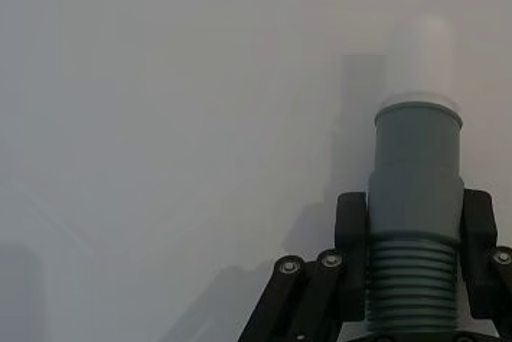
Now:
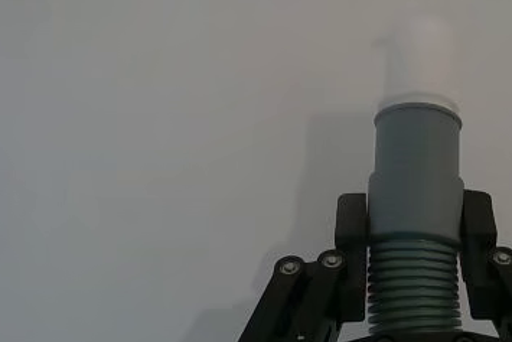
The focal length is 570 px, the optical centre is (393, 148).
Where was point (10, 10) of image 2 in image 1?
out of view
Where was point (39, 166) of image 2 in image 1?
[45, 6]
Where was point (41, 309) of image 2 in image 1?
[9, 167]
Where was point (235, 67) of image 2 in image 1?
out of view
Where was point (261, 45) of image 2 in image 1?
out of view
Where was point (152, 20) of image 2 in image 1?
out of view
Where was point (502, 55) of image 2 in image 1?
out of view
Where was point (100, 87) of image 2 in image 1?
out of view
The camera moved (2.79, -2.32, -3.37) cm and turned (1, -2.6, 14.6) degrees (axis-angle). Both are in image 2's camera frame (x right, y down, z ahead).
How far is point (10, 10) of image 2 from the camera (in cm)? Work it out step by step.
In image 1: out of view, so can't triangulate
Depth by eye ~ 28.3 cm
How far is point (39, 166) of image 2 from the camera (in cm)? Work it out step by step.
In image 1: (45, 6)
Lens distortion: small
With the camera's turn undone = (45, 6) rotated by (-1, 2.6, -14.6) degrees = (58, 106)
Shift in y = 106 - 166 = -60 px
Pixels from centre = 106 - 148 = -42 px
Depth = (focal length * move down - pixels from centre * move ahead) / shift = (570 * (-2.32) - (-42) * (-3.37)) / (-60) = (-1322.4 - 141.54) / (-60) = -1463.94 / (-60) = 24.4 cm
